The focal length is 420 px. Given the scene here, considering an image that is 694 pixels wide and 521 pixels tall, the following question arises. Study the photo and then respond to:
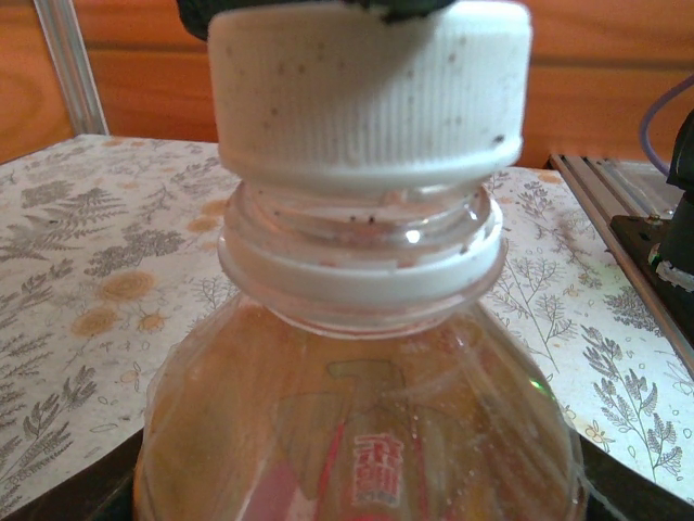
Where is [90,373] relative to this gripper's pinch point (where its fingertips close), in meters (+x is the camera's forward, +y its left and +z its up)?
(0.150, 0.153, -0.034)

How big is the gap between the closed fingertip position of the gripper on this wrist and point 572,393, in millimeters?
197

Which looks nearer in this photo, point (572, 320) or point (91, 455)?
point (91, 455)

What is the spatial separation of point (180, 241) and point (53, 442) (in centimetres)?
20.2

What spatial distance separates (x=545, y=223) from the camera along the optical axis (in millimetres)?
424

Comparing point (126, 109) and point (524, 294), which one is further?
point (126, 109)

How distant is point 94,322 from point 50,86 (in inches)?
21.77

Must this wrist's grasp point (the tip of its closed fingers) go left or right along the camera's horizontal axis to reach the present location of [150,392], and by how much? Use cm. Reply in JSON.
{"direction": "left", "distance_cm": 11.0}

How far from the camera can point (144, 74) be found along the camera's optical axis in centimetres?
64.5

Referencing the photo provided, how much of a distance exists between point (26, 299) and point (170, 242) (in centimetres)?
11.4

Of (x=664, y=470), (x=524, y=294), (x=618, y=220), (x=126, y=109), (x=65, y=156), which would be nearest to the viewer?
(x=664, y=470)

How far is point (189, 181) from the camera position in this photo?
499 millimetres

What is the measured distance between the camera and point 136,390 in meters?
0.236

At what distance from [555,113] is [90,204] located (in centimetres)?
58.5

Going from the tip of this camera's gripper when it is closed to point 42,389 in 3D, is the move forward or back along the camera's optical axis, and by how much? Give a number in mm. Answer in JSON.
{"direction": "forward", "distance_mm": 140}

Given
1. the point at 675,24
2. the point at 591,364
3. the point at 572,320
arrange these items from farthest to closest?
1. the point at 675,24
2. the point at 572,320
3. the point at 591,364

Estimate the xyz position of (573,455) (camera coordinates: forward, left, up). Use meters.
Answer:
(0.061, -0.033, -0.029)

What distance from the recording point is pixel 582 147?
58.9 centimetres

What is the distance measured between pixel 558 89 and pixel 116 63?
25.51 inches

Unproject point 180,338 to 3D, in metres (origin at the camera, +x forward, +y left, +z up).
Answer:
(0.273, 0.108, -0.051)

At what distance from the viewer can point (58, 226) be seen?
39.9cm

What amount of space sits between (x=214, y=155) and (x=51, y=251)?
0.866ft

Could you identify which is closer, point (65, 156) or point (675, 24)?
point (675, 24)

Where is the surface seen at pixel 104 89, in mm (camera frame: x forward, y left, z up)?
(674, 391, 273)

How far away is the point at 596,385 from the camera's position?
0.245m

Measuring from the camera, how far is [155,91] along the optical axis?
655 mm

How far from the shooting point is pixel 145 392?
0.235 m
